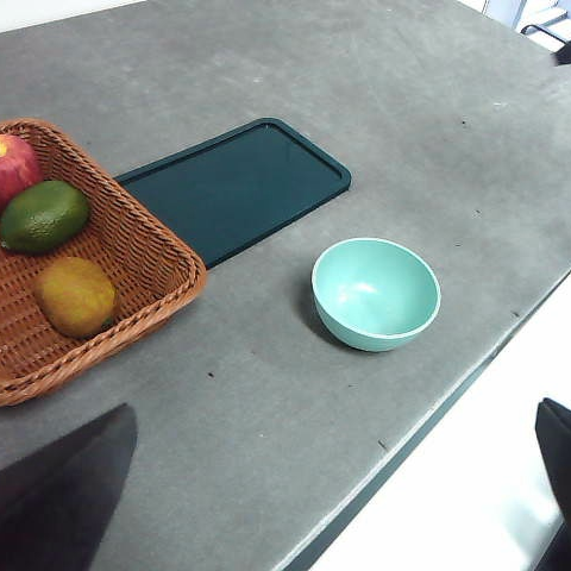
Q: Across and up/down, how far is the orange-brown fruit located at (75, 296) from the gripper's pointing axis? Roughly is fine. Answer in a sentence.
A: In the gripper's own frame, pointing the fingers straight at the orange-brown fruit located at (75, 296) calls for a shift of 21 cm to the left and 9 cm down.
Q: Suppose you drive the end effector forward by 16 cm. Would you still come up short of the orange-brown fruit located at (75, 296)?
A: yes
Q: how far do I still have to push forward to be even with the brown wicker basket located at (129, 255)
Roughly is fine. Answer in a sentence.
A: The axial distance from the jaws to the brown wicker basket located at (129, 255) is 38 cm.
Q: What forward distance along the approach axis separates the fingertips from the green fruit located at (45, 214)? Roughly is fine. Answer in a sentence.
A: The remaining forward travel before the fingers are even with the green fruit located at (45, 214) is 37 cm.
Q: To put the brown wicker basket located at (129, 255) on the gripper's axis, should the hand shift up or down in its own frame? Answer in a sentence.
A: To aim directly at the brown wicker basket located at (129, 255), the end effector must shift, in its own frame, down.
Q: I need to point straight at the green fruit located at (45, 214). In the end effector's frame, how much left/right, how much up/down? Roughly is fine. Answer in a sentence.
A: Aligning the claw with the green fruit located at (45, 214) in the gripper's frame takes 26 cm to the left and 4 cm down.
